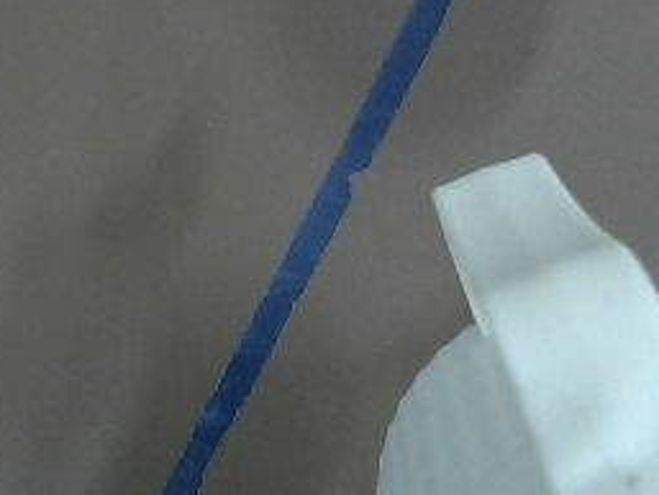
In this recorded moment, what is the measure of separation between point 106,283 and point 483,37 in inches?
5.03

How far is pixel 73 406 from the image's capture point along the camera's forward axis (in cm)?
35.4

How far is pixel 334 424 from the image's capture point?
0.357 metres

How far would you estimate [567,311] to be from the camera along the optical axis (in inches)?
5.95

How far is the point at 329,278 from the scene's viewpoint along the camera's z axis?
1.133 feet

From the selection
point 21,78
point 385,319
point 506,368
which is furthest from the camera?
point 385,319

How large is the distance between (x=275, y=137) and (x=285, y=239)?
3.0 centimetres

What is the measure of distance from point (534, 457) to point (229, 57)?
7.81 inches

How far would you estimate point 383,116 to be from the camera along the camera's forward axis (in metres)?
0.333

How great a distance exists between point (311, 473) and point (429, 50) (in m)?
0.130

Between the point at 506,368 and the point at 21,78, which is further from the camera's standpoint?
the point at 21,78

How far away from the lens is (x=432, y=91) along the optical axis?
332 millimetres

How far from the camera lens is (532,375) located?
147 mm

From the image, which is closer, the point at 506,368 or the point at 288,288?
the point at 506,368

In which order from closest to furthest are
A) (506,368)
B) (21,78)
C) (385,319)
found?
(506,368)
(21,78)
(385,319)

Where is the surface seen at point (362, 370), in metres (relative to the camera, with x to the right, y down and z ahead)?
(0.010, 0.035, 0.353)

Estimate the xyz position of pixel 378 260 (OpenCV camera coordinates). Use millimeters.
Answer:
(14, 3, 344)

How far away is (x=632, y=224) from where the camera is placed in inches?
13.52

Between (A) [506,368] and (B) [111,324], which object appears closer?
(A) [506,368]

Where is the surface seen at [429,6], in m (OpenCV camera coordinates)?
(0.028, -0.067, 0.325)

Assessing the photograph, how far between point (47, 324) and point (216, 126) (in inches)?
2.97

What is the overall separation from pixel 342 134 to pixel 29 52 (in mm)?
90

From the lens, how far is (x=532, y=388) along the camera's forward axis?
0.147 metres
